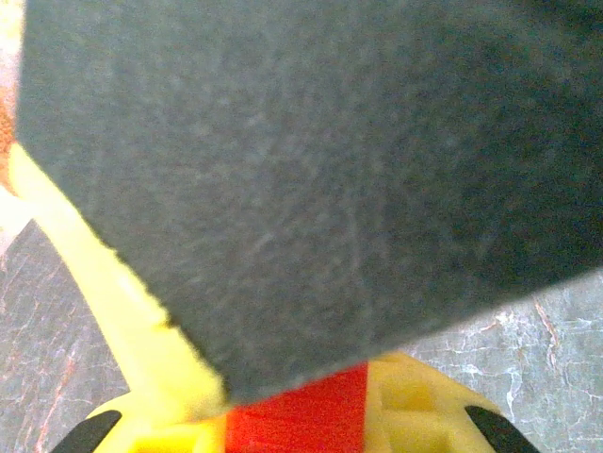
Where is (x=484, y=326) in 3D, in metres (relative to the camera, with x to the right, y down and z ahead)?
(0.113, 0.059, 0.221)

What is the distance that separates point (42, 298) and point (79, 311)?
70 millimetres

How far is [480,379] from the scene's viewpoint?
0.207 meters

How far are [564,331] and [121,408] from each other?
228 mm

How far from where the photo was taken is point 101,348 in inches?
13.07

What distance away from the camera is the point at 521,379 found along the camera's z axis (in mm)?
200

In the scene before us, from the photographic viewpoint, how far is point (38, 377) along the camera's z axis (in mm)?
345

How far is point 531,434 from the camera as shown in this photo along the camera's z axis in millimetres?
187

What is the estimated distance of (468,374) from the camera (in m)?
0.211

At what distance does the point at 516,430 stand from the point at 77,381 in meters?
0.366

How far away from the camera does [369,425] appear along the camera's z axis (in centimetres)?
5.7

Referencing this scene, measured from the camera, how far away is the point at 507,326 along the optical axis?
216 mm

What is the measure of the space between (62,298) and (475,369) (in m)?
0.393

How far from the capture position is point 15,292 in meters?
0.428

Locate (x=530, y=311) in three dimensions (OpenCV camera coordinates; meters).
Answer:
(0.137, 0.049, 0.214)

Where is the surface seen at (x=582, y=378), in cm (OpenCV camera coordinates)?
(14.8, 7.8, 19.0)
